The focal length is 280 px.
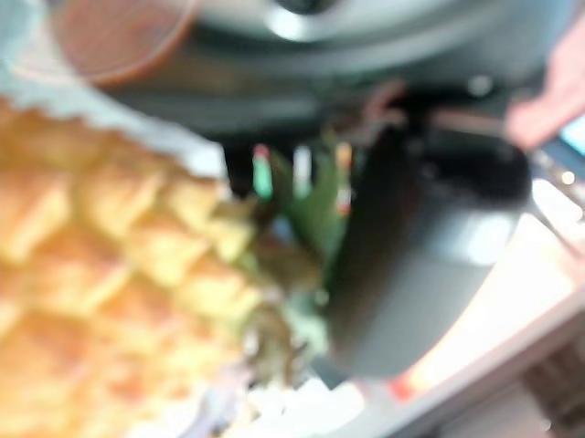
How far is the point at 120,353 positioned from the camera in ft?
0.249

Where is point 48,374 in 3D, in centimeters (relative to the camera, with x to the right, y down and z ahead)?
(-6.2, 3.5, 6.6)

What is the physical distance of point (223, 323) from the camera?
9.7 centimetres

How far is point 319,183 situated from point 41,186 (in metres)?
0.085

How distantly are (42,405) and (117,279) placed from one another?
3.4 centimetres

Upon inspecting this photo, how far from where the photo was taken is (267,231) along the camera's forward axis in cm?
11.7

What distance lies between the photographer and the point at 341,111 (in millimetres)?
94

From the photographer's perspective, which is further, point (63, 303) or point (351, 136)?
point (351, 136)

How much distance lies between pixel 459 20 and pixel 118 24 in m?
0.094

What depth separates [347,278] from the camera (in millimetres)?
72

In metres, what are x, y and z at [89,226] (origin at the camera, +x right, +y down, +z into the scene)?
(-0.059, -0.001, 0.075)

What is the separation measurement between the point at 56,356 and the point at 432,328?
92 millimetres

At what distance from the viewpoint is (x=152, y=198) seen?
8.7 centimetres

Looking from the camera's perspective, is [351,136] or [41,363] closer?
[41,363]

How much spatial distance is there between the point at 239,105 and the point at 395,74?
5.1 centimetres

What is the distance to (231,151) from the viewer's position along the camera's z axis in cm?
13.1

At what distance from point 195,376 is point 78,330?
3.3cm

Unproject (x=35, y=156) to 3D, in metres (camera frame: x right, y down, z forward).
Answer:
(-0.073, -0.020, 0.074)

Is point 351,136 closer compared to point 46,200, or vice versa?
point 46,200

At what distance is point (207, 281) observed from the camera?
0.301 feet

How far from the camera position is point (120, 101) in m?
0.090
